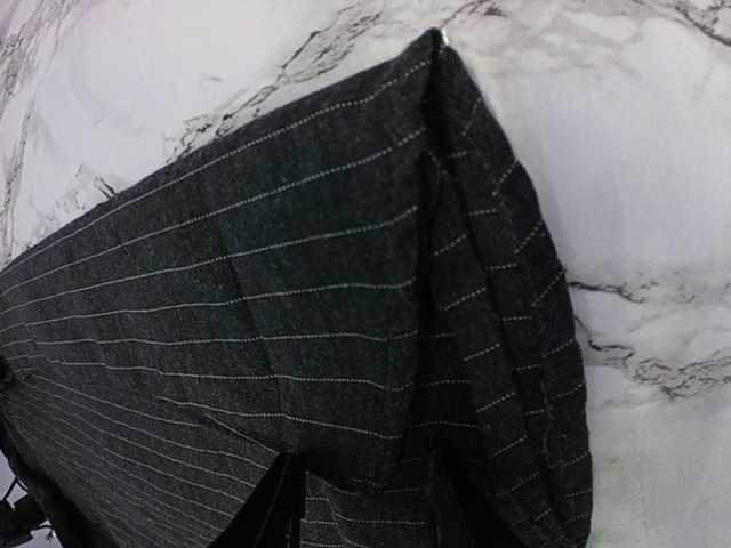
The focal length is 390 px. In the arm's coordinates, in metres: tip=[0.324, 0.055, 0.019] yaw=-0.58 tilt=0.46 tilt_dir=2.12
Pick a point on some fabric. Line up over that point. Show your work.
Fabric: at (331, 288)
Where the gripper would land: (364, 463)
Offset right in the picture ≈ -0.007 m
Offset up in the picture ≈ 0.048 m
Picture right, in the arm's axes = (cos(yaw), sin(yaw)) = (cos(-0.58), sin(-0.58)) = (0.836, -0.548)
Picture up, in the arm's axes = (-sin(yaw), cos(yaw)) = (0.548, 0.836)
Move = offset right * picture right + offset up * picture up = -0.007 * (0.836, -0.548) + 0.048 * (0.548, 0.836) = (0.020, 0.044) m
New position = tip + move = (0.324, 0.055) + (0.020, 0.044) = (0.344, 0.099) m
Distance to move = sqrt(0.020^2 + 0.044^2) = 0.048 m
Lined up already (within 0.02 m)? 0.048 >= 0.02, so no
